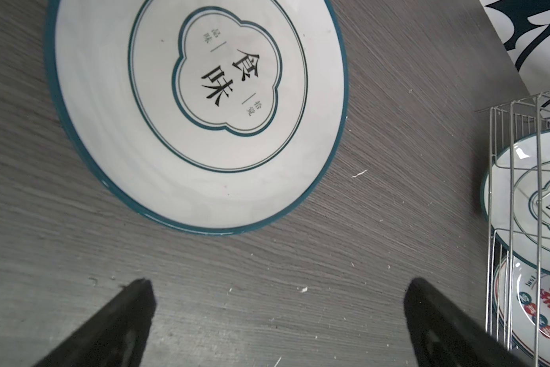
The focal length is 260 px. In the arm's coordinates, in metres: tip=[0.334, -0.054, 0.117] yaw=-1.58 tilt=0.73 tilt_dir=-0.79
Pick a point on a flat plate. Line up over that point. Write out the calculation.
Flat plate: at (194, 82)
Spot straight below the gripper: (204, 236)
Error right in the picture ~ -0.002 m
Error up in the picture ~ 0.092 m
Picture right, in the arm's axes = (cos(yaw), sin(yaw)) = (cos(-1.58), sin(-1.58)) = (-0.009, -1.000)
Picture up, in the arm's axes = (-sin(yaw), cos(yaw)) = (1.000, -0.009)
Move = error right * picture right + error up * picture up = -0.002 * (-0.009, -1.000) + 0.092 * (1.000, -0.009) = (0.092, 0.001) m
Goal = tip + move = (0.334, -0.054) + (0.092, 0.001) = (0.426, -0.053) m
Distance to move = sqrt(0.092**2 + 0.001**2) = 0.092 m
Already lined up (within 0.02 m)? 0.092 >= 0.02, so no
